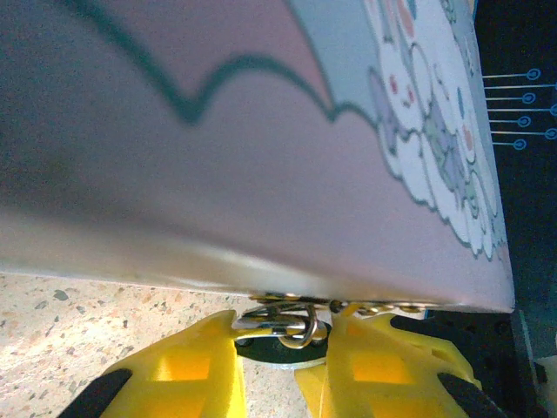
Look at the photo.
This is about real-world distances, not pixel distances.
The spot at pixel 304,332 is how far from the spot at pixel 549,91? They're about 0.645 m apart.
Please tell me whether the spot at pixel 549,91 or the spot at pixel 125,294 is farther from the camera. the spot at pixel 549,91
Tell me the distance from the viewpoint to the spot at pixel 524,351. Looks like 0.144 m.
